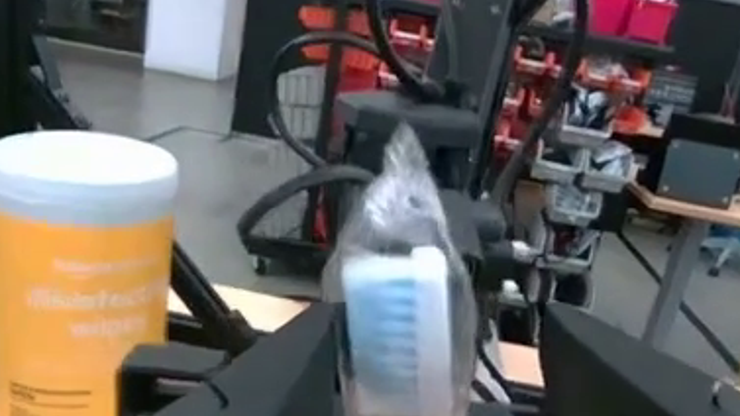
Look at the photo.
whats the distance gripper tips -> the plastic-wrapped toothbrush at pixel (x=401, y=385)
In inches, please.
0.5in

